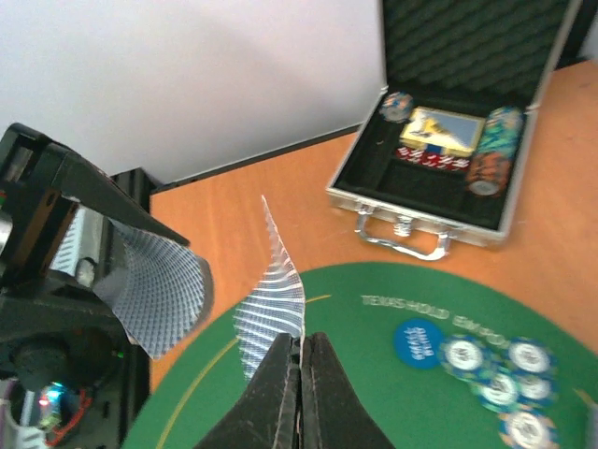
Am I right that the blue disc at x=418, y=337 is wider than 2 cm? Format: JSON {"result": true}
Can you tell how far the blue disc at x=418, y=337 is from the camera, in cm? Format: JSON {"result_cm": 36.1}
